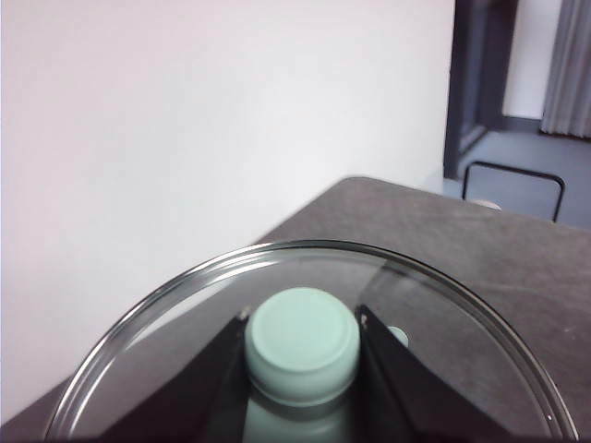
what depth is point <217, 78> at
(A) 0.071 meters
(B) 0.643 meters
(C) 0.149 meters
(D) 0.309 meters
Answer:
B
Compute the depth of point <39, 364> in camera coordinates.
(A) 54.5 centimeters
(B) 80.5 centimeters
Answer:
A
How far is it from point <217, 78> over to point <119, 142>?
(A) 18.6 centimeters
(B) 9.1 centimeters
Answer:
A
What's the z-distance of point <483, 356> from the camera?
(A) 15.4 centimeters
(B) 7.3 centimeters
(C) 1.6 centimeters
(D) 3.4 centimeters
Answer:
A
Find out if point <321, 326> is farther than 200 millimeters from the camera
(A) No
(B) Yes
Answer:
A
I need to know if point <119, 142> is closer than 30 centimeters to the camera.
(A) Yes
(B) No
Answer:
B
